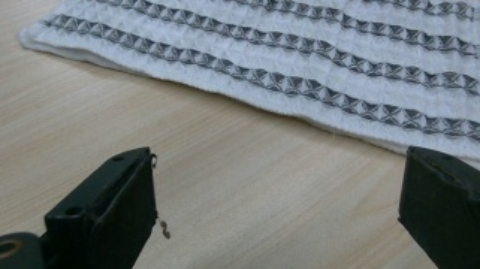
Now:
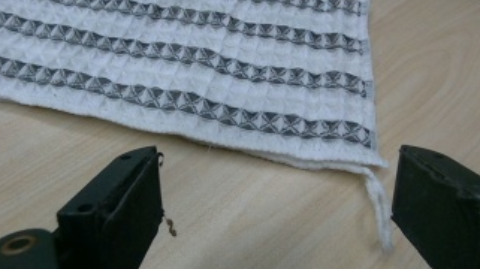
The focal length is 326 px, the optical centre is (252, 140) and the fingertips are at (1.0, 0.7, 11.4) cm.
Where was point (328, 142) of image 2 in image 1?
[451, 138]
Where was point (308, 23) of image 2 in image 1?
[421, 24]
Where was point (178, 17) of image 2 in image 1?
[292, 10]
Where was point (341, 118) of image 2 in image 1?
[464, 117]
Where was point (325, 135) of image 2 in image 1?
[447, 131]
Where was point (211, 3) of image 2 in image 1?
[323, 0]
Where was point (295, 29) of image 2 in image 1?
[407, 29]
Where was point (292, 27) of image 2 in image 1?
[404, 27]
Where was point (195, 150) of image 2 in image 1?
[316, 134]
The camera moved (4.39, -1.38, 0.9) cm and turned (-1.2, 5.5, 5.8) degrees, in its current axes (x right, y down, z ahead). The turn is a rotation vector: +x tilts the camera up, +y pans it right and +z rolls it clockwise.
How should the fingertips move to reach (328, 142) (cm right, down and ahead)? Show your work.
Same point in image 1: (451, 138)
Lens distortion: small
With the camera's turn undone = (451, 138) rotated by (1.2, -5.5, -5.8) degrees = (409, 114)
Shift in x = 409 - 328 = 81 px
Pixels from centre = 409 - 252 = 157 px
Depth = (focal length * move right - pixels from centre * move ahead) / shift = (326 * 4.39 - 157 * 0.9) / 81 = (1431.14 - 141.3) / 81 = 1289.84 / 81 = 15.9 cm
Right of the camera = (x - centre x) * depth / focal length = (328 - 252) * 15.9 / 326 = 3.7 cm
Down from the camera = (y - centre y) * depth / focal length = (142 - 140) * 15.9 / 326 = 0.1 cm
From the fingertips = (right, down, depth) - fingertips = (3.7, 0.1, 15.9) - (1.0, 0.7, 11.4) = (2.7, -0.6, 4.5) cm
Is that point where the fingertips would close? no
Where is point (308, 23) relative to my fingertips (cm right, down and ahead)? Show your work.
Same point in image 1: (421, 24)
Lens distortion: small
With the camera's turn undone = (421, 24) rotated by (1.2, -5.5, -5.8) degrees = (372, 7)
Shift in x = 372 - 308 = 64 px
Pixels from centre = 372 - 252 = 120 px
Depth = (focal length * move right - pixels from centre * move ahead) / shift = (326 * 4.39 - 120 * 0.9) / 64 = (1431.14 - 108) / 64 = 1323.14 / 64 = 20.7 cm
Right of the camera = (x - centre x) * depth / focal length = (308 - 252) * 20.7 / 326 = 3.6 cm
Down from the camera = (y - centre y) * depth / focal length = (23 - 140) * 20.7 / 326 = -7.4 cm
From the fingertips = (right, down, depth) - fingertips = (3.6, -7.4, 20.7) - (1.0, 0.7, 11.4) = (2.6, -8.1, 9.3) cm
Is that point where the fingertips would close? no
